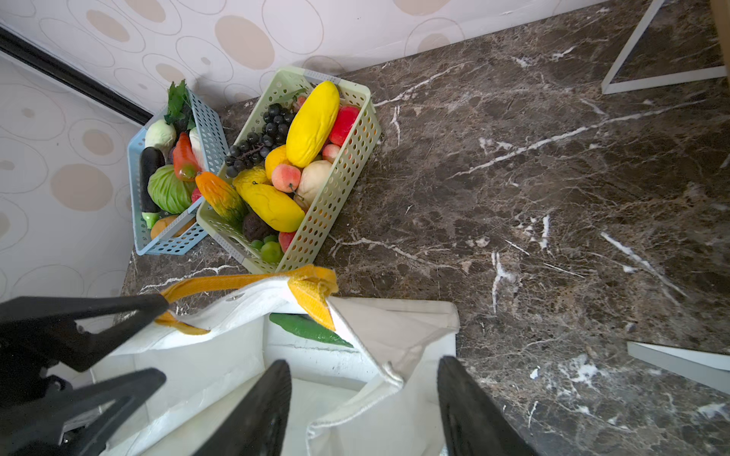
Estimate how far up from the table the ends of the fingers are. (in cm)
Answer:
26.5
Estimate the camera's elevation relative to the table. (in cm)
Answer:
36.1
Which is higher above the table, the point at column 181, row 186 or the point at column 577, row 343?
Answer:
point at column 181, row 186
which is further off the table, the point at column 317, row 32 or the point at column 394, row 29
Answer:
point at column 317, row 32
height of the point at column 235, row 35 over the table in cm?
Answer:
11.4
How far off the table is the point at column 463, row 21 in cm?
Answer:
1.5
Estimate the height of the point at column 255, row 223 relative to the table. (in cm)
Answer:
5.8
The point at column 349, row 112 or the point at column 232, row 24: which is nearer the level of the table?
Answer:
point at column 349, row 112
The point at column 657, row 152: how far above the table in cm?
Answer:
0.0
